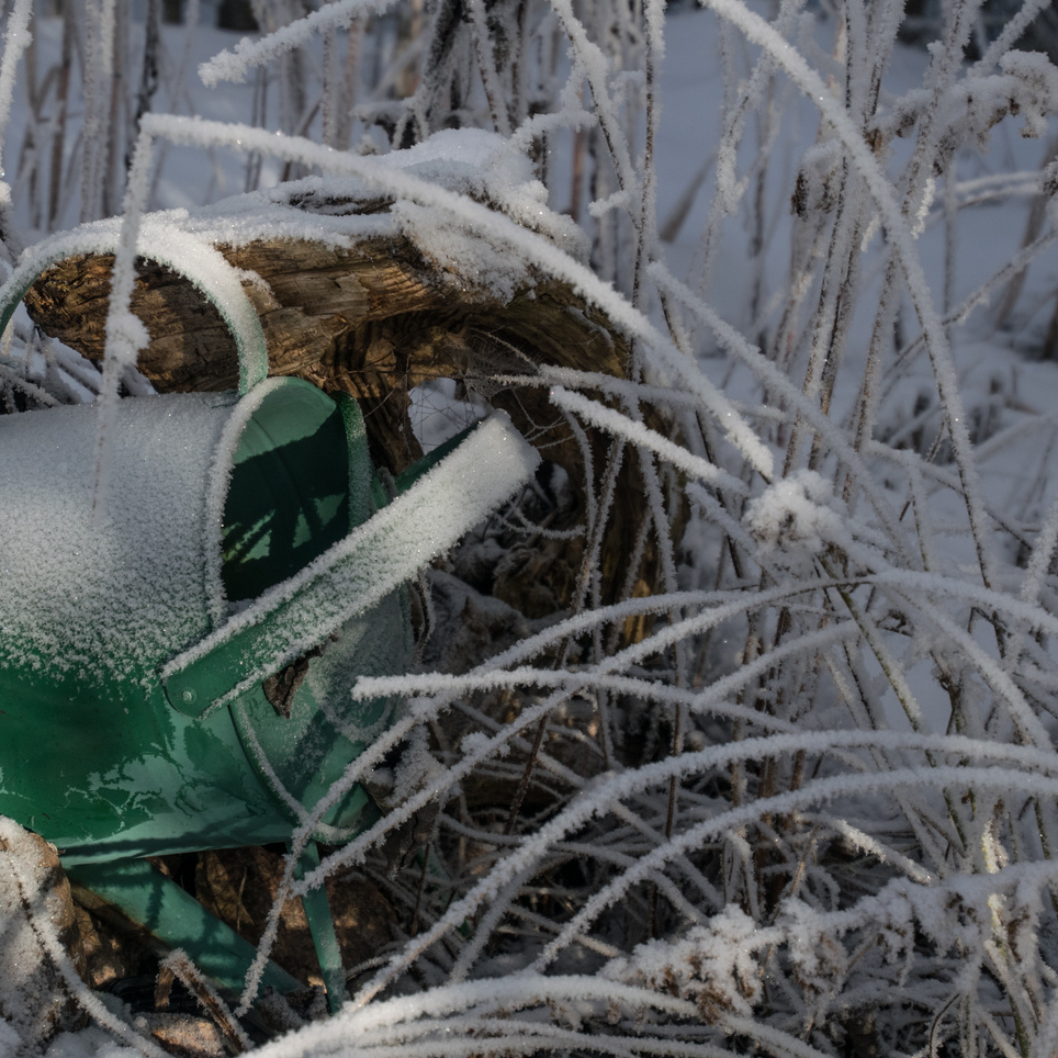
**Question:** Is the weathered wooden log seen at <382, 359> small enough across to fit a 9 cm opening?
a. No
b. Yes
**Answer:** a

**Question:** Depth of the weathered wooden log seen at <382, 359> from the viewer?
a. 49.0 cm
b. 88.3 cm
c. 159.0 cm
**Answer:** b

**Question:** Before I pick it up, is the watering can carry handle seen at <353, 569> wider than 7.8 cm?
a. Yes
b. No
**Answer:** b

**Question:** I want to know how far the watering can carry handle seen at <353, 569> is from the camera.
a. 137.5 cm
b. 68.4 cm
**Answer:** b

